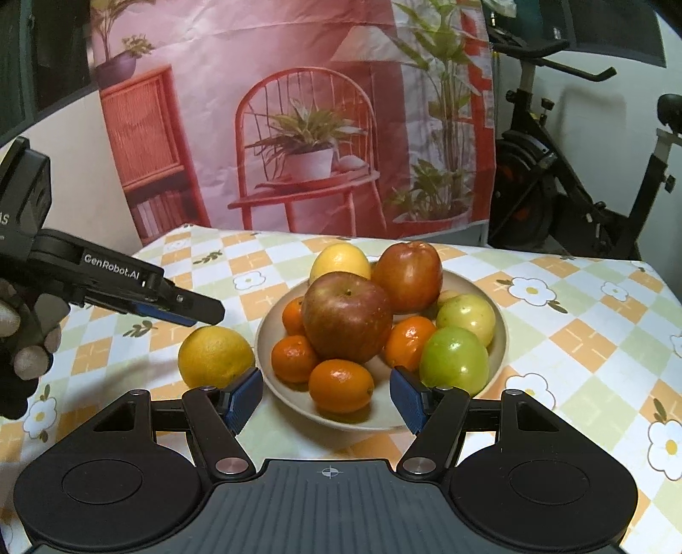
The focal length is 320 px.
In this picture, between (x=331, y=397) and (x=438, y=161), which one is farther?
(x=438, y=161)

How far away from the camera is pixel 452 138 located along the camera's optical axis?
931mm

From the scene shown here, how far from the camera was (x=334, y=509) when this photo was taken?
46 mm

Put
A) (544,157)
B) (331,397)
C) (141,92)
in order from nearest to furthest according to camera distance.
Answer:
(331,397) < (141,92) < (544,157)

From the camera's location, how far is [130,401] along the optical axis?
7.6 centimetres

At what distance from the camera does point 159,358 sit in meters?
0.28

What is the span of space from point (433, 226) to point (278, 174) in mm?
585

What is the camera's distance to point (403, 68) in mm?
764

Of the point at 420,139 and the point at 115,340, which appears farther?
the point at 420,139

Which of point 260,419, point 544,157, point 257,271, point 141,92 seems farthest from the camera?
point 544,157

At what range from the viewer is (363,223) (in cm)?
99.8

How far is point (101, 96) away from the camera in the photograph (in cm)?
54.2

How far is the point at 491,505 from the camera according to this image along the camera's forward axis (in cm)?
4.2

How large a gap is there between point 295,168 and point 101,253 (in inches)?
30.74

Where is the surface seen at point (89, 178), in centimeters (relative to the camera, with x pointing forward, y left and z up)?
(86.9, 87.6, 43.9)

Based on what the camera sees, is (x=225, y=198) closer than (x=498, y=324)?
No

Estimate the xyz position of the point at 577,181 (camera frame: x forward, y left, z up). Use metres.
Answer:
(0.775, -0.846, 0.394)

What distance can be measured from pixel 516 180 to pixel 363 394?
3.959 ft

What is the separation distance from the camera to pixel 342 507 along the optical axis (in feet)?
0.15

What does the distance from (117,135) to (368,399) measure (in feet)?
2.83

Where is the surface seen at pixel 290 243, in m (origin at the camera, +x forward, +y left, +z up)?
(0.463, 0.054, 0.079)

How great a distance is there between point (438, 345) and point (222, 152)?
0.78 metres

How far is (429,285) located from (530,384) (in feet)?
0.38
